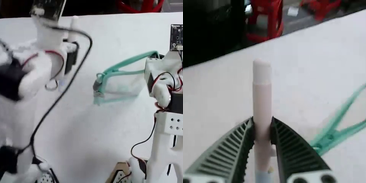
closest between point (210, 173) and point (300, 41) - Point (210, 173).
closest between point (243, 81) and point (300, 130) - Point (300, 130).
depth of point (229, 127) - 0.41 metres.
